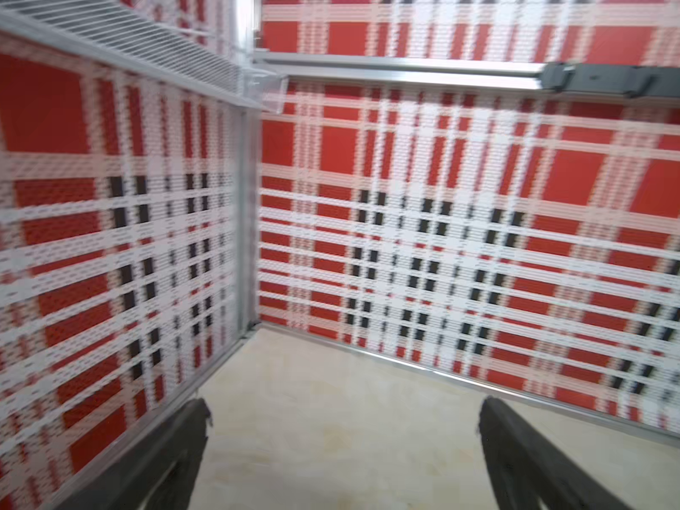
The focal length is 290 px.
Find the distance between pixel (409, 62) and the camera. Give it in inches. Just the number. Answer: 16.4
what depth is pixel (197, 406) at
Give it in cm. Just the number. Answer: 9.6
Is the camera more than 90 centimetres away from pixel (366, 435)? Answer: No
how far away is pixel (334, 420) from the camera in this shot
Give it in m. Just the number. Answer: 0.409
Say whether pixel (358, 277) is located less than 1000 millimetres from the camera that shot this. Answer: Yes
